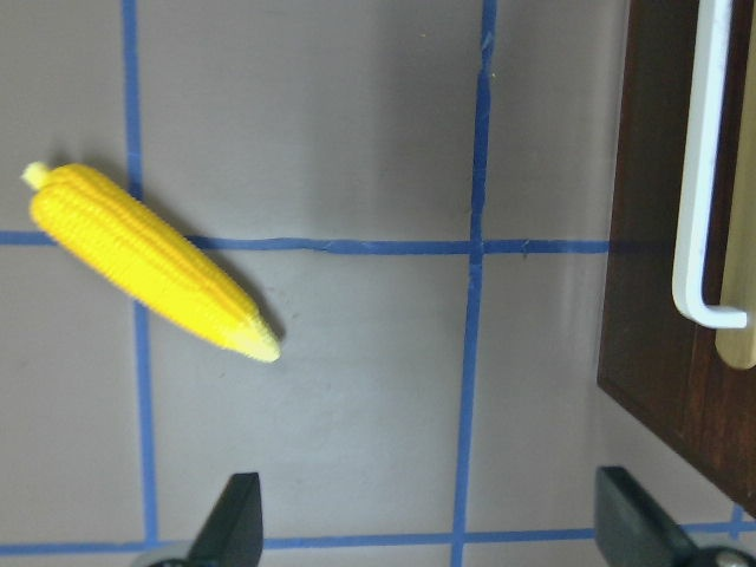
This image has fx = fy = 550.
Taking the corn as the reference, is the small white handle farther or closer from the camera's point of view?

closer

in this photo, which way does the corn have to slide to end up at the small white handle: right or left?

right

Is the 2 cm opening of the gripper too small for the corn? (yes/no)

yes

In this photo, would you say the small white handle is down or up from the corn?

up

